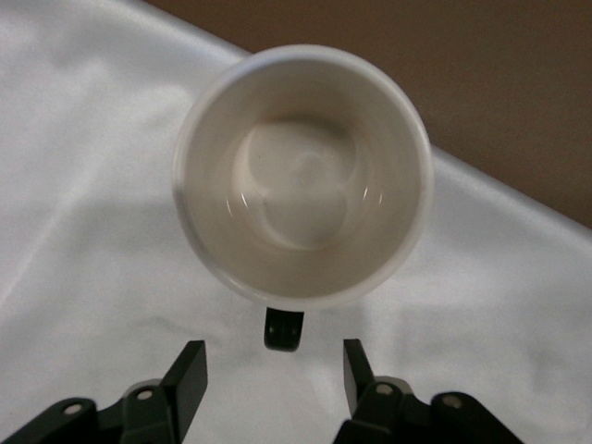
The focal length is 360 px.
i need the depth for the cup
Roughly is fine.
21 centimeters
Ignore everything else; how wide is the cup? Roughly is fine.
9 centimeters
